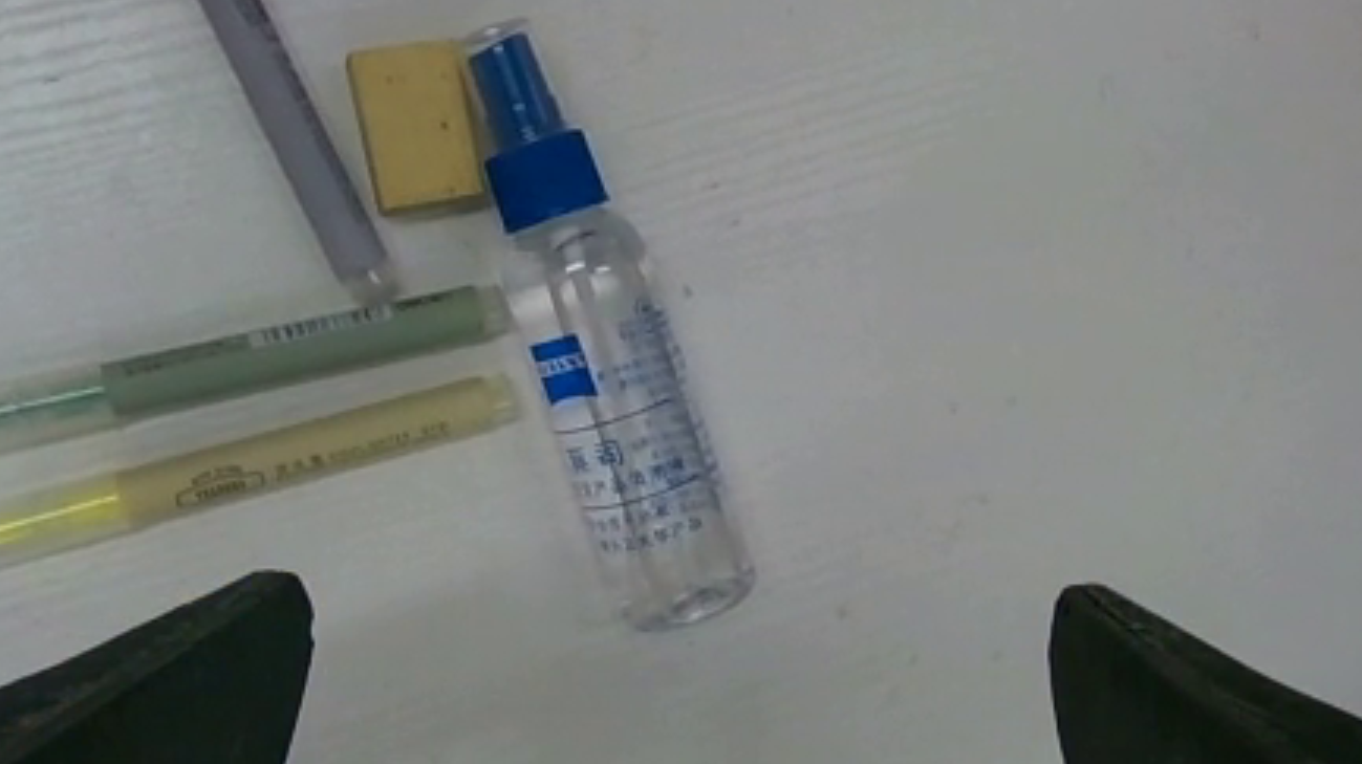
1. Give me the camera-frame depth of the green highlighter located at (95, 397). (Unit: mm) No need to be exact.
242 millimeters
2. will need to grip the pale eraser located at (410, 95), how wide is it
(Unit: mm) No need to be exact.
22 millimeters
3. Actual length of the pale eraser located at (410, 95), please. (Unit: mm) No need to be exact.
34 millimeters
